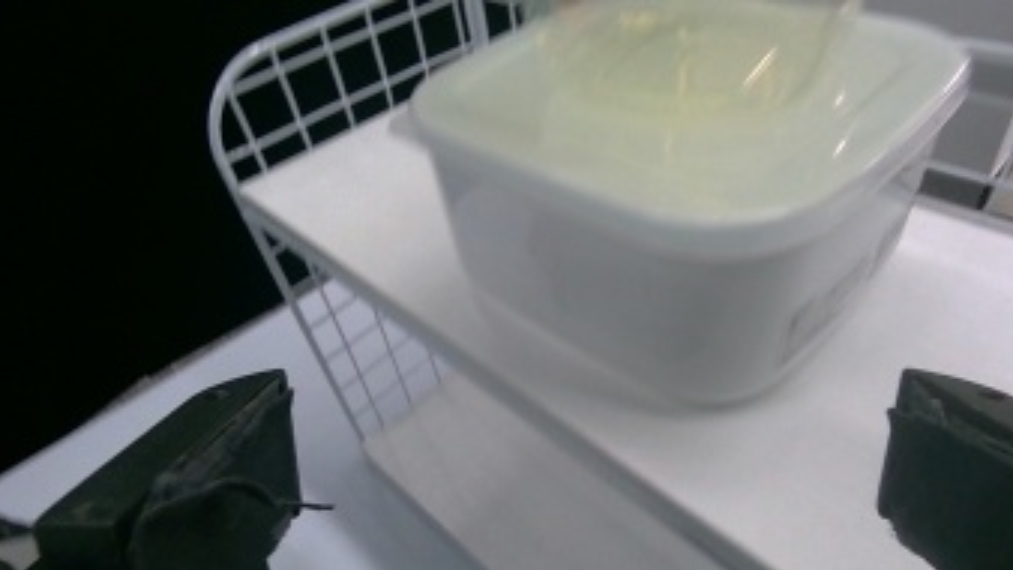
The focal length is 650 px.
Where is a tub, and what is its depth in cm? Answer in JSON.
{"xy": [678, 193], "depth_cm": 13.5}
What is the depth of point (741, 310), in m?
0.14
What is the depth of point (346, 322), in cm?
53.4
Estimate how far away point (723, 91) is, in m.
0.17
